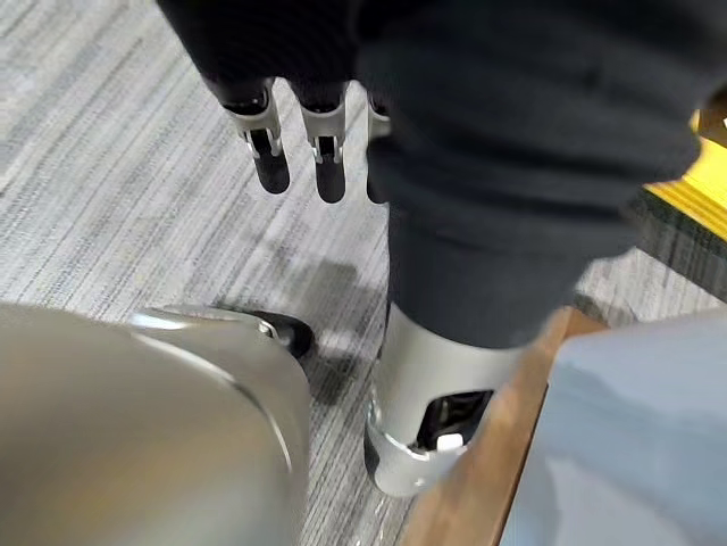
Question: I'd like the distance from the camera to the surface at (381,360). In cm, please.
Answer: 10.7 cm

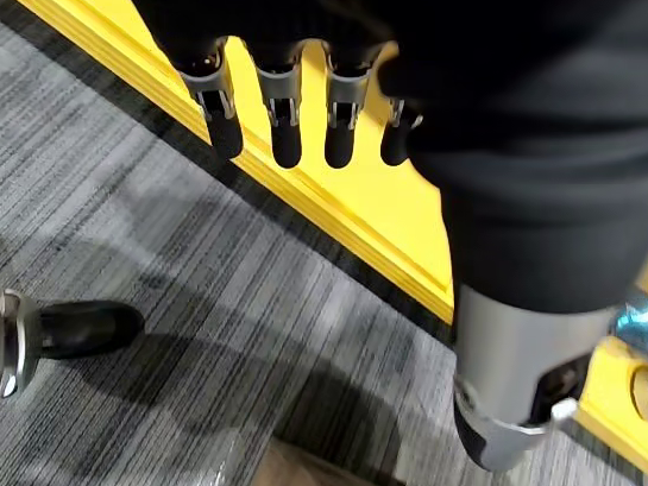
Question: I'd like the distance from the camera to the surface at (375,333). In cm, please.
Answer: 61.1 cm

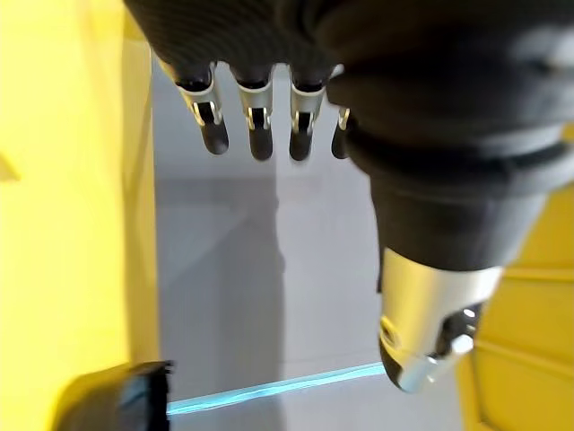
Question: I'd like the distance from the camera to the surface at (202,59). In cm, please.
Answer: 7.3 cm

